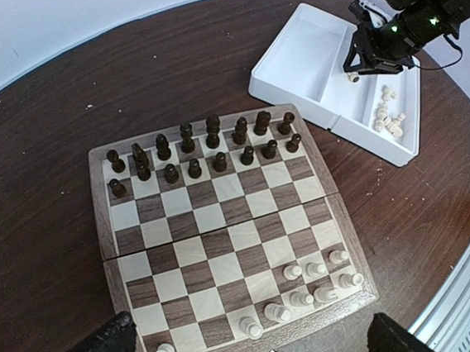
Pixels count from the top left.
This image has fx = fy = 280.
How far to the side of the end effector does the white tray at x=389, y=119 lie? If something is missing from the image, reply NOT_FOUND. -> right 8.8 inches
